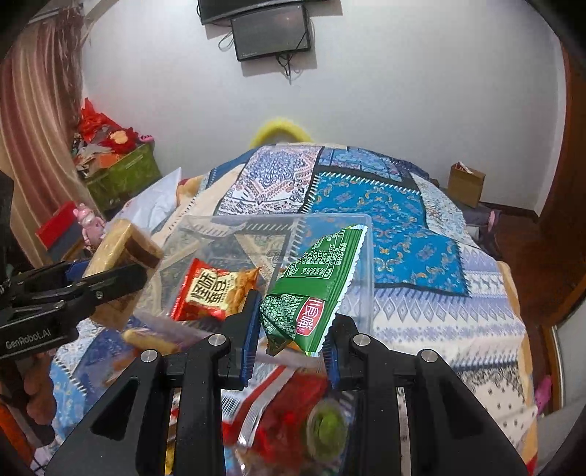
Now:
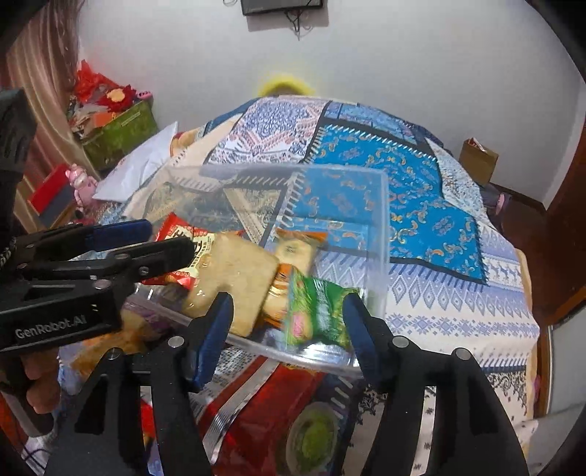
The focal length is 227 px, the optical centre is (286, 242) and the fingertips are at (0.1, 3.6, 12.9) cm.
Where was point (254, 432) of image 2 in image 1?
[280, 420]
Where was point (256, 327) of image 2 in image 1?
[270, 345]
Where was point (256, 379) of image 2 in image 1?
[279, 381]
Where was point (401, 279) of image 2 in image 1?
[390, 300]
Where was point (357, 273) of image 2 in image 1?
[353, 298]
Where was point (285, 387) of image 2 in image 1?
[301, 388]
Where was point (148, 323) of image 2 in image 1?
[179, 347]
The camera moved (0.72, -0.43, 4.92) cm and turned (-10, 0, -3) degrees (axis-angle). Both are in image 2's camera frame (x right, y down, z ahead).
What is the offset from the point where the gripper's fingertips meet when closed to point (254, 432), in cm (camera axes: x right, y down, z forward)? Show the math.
In image 1: (280, 420)
Lens distortion: too large to triangulate
Depth ≈ 8.1 cm
Right of the camera ≈ -1.5 cm
Down from the camera ≈ 9.3 cm
Offset = (right, down, depth) - fingertips = (-1.5, 9.3, 8.1) - (0.1, 3.6, 12.9) = (-1.6, 5.7, -4.8) cm
Between the fingers? no
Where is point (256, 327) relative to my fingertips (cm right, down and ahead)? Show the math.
In image 1: (270, 345)
Lens distortion: too large to triangulate
Depth ≈ 17.5 cm
Right of the camera ≈ -2.4 cm
Down from the camera ≈ 6.9 cm
Offset = (right, down, depth) - fingertips = (-2.4, 6.9, 17.5) - (0.1, 3.6, 12.9) = (-2.5, 3.3, 4.6) cm
Between the fingers? no
